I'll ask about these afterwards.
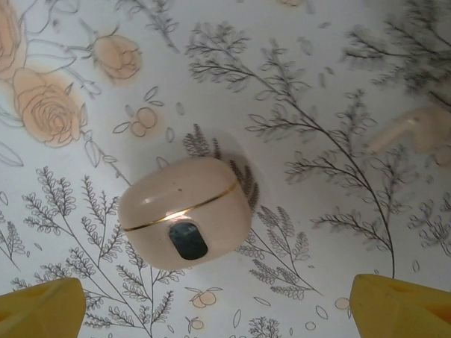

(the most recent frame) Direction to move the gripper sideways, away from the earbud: left.
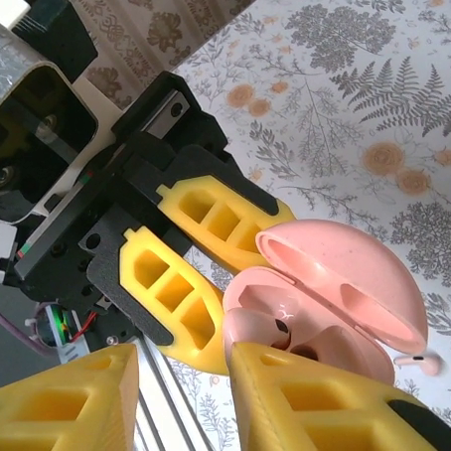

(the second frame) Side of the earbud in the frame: right.
